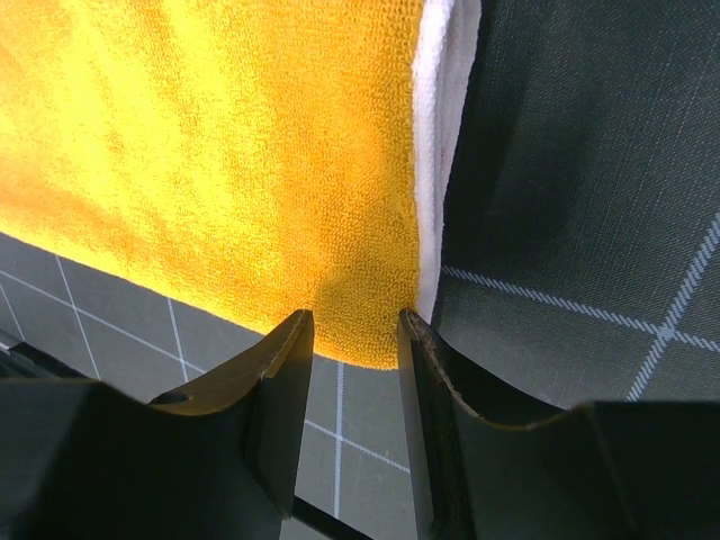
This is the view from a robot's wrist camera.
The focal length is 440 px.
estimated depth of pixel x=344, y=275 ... 14.9 centimetres
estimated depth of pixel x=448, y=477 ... 7.0 centimetres
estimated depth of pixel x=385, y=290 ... 14.4 centimetres
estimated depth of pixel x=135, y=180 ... 17.8 centimetres
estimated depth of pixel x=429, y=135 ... 11.3 centimetres
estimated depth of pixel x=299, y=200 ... 14.6 centimetres
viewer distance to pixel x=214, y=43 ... 13.5 centimetres
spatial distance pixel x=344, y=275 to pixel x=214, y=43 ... 8.3 centimetres
